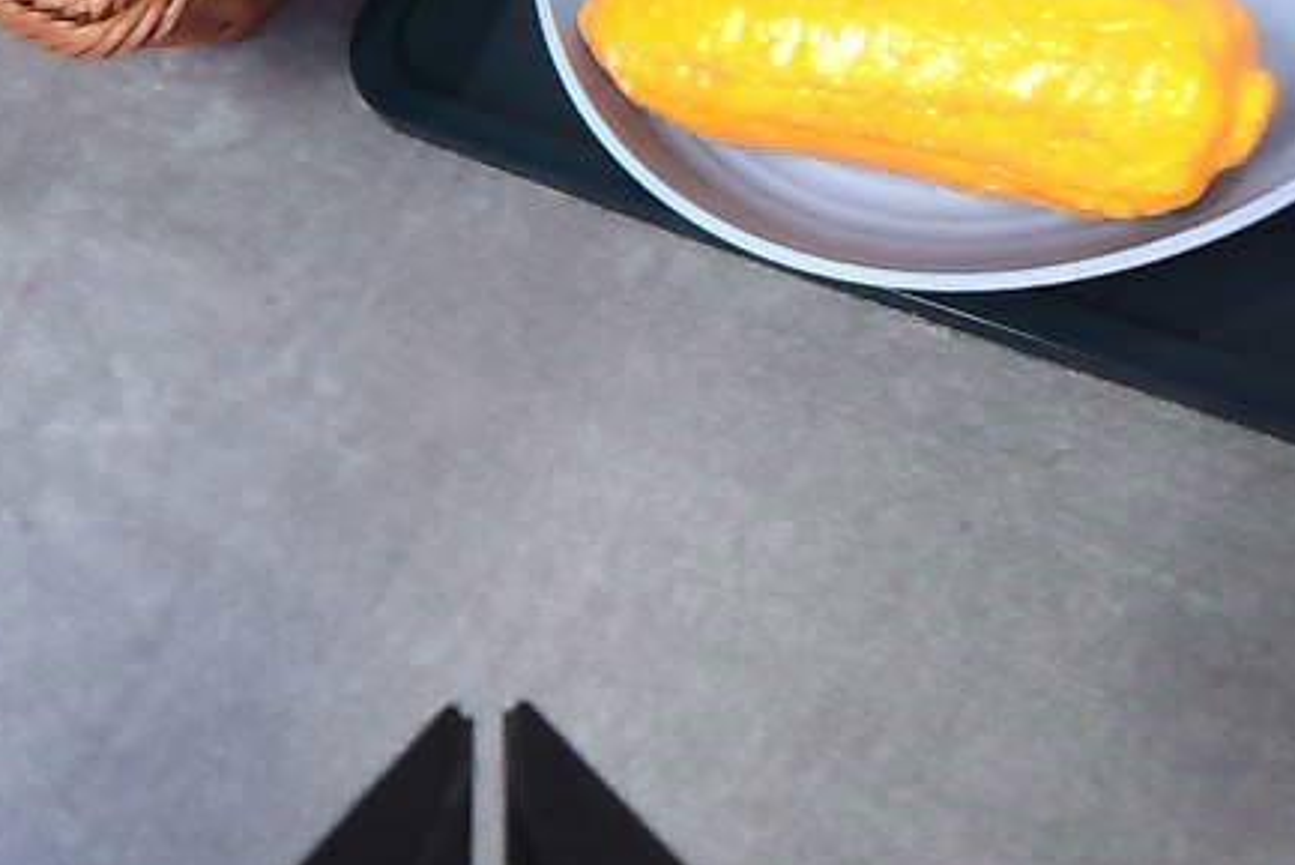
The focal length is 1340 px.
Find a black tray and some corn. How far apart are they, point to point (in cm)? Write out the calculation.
Black tray: at (1278, 327), depth ≈ 25.8 cm
Corn: at (1078, 82), depth ≈ 24.0 cm
Difference in the image plane ≈ 6.3 cm
Depth difference = 25.8 - 24.0 = 1.8 cm
Total distance = √(difference in the image plane² + depth difference²) = √(6.3² + 1.8²) = 6.6 cm
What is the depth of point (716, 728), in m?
0.28
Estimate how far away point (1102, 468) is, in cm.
26.7
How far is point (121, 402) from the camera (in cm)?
36.3
